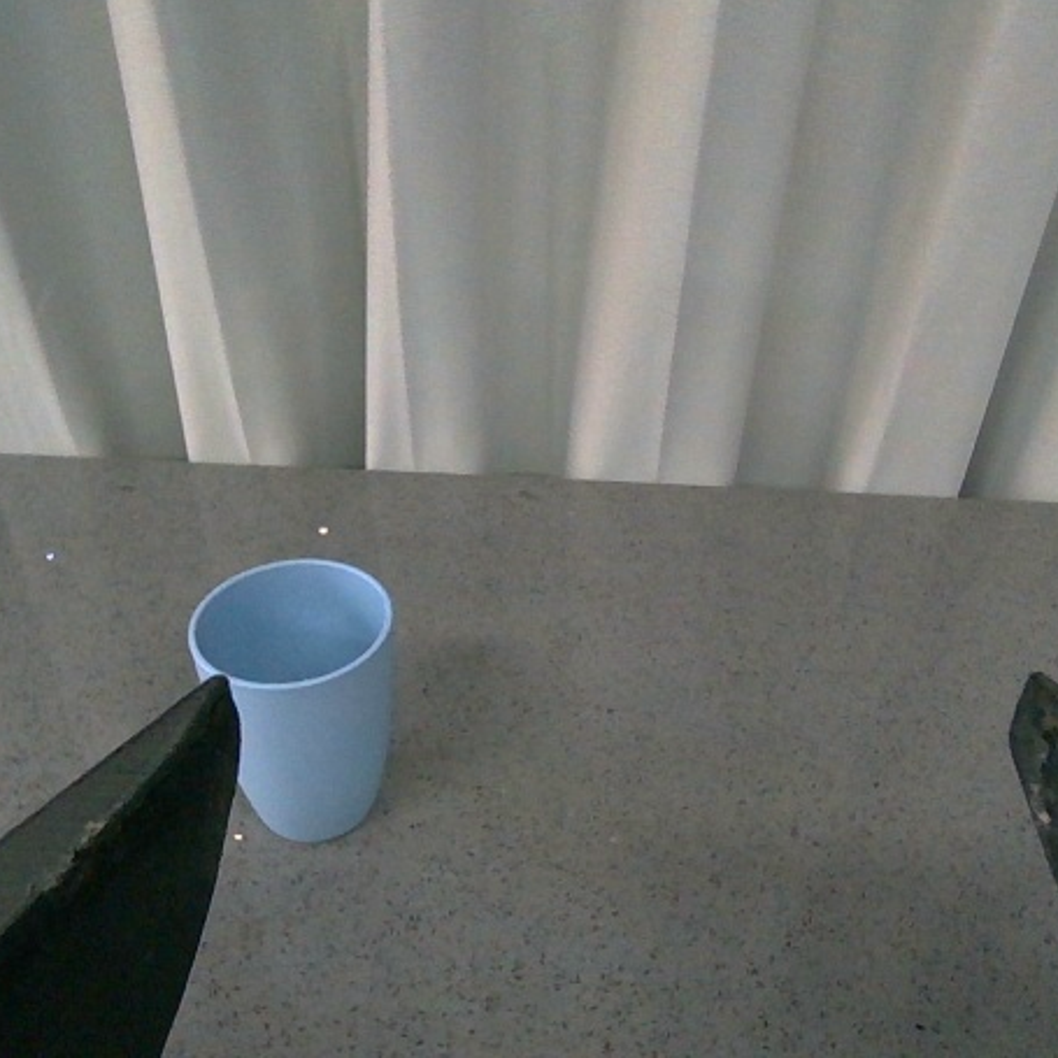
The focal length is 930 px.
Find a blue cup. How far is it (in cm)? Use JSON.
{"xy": [294, 696], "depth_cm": 34.0}
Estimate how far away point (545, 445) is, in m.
0.712
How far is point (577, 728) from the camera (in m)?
0.470
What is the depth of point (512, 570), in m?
0.590
